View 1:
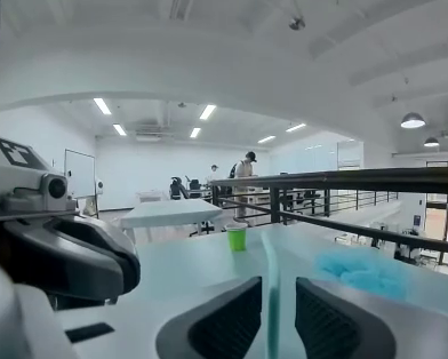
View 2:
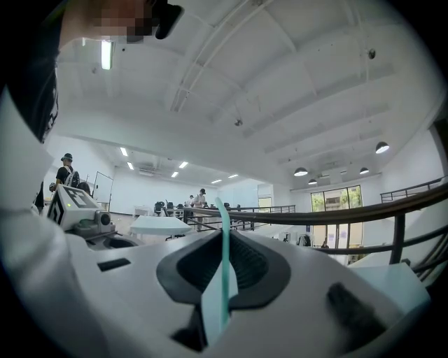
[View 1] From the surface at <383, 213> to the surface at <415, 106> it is 3.44 m.
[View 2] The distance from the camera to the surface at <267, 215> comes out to 0.72 m.
